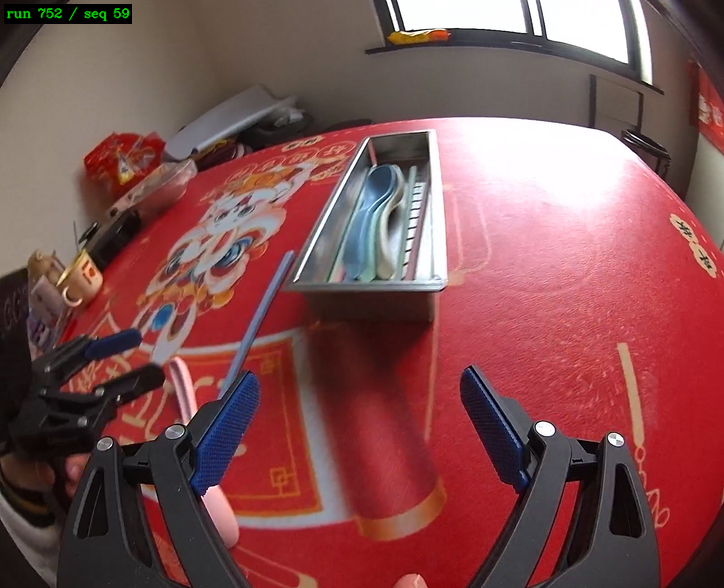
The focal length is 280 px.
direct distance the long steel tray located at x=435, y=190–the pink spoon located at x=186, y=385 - 247 millimeters.
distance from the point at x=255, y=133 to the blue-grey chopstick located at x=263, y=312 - 1026 millimeters.
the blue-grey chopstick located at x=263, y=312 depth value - 215 millimeters.
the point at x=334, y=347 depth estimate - 182 millimeters.
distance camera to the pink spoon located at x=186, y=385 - 178 millimeters.
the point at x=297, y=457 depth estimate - 138 millimeters.
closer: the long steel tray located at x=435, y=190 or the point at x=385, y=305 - The point at x=385, y=305.
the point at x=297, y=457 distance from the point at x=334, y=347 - 75 millimeters.
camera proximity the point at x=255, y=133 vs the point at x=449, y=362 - The point at x=449, y=362.
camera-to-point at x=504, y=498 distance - 97 millimeters.
